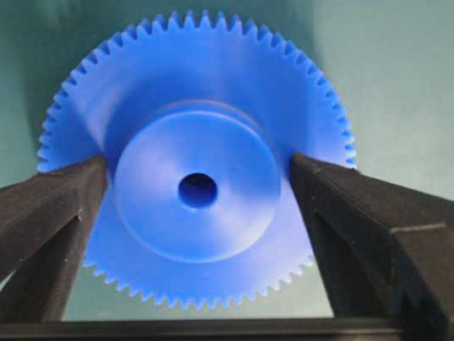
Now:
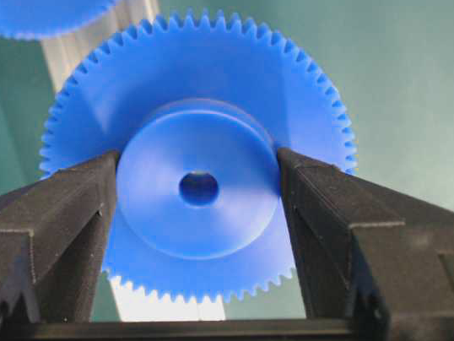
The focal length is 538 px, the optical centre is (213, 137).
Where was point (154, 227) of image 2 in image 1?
moved
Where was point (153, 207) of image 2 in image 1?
moved
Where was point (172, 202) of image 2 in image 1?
moved
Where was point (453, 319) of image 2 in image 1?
on the gripper
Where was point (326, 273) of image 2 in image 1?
on the gripper
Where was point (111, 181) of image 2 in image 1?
moved
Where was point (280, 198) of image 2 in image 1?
moved
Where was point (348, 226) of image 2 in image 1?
on the gripper
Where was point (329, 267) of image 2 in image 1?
on the gripper
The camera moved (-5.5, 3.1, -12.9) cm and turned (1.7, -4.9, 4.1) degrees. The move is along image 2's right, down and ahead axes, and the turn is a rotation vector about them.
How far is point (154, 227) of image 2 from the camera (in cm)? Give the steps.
Match in image 1: it moved, so can't triangulate
Depth by eye ≈ 16.3 cm
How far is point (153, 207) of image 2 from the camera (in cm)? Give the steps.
Match in image 1: it moved, so can't triangulate
Depth by eye ≈ 16.0 cm
